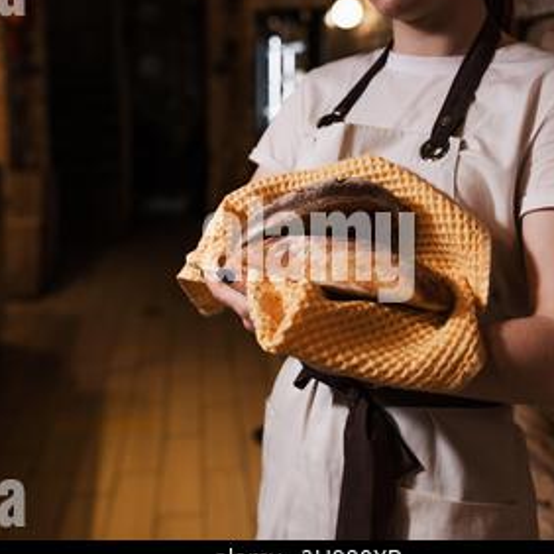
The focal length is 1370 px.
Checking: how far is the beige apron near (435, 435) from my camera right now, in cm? Around 170.9 cm.
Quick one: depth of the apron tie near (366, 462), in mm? Around 1687 mm.
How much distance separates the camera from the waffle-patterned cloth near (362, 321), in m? Around 1.517 m.
